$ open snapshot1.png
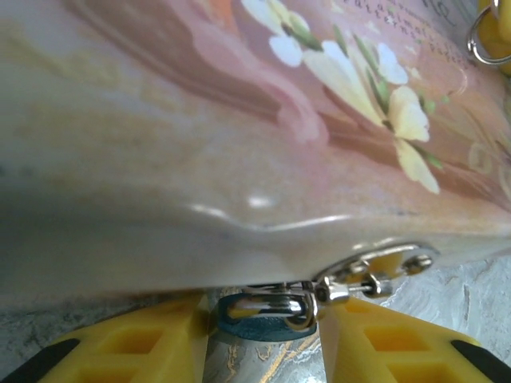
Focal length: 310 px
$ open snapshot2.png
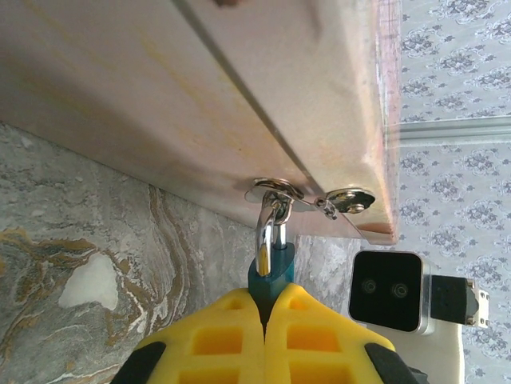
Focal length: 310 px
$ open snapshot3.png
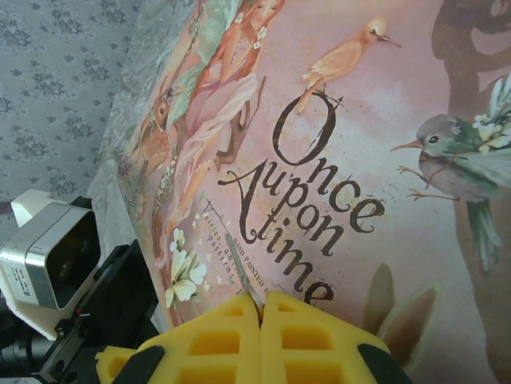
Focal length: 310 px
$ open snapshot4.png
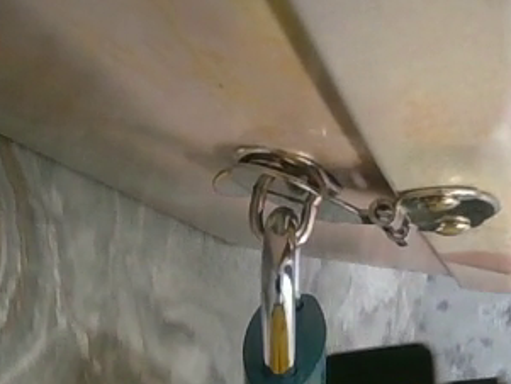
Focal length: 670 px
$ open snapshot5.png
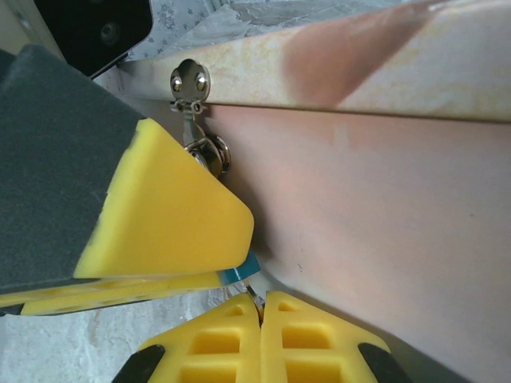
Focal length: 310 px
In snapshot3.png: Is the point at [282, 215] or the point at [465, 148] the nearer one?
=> the point at [465, 148]
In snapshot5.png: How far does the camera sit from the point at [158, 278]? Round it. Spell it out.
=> seven centimetres
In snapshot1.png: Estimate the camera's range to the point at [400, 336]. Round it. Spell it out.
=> seven centimetres
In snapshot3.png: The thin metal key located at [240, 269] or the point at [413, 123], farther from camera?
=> the thin metal key located at [240, 269]
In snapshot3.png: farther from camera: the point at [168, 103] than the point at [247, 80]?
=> yes
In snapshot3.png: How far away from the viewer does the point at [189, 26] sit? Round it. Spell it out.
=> nineteen centimetres
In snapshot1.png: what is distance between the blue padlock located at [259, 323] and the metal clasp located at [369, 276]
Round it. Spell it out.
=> three centimetres
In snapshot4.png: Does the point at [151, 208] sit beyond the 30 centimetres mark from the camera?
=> no
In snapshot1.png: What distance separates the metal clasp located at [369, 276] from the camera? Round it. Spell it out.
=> eight centimetres
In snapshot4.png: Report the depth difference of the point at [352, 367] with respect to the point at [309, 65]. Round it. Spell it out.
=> sixteen centimetres
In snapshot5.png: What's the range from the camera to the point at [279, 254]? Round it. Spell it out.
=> nine centimetres
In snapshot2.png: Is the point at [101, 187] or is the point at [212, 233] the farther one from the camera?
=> the point at [212, 233]
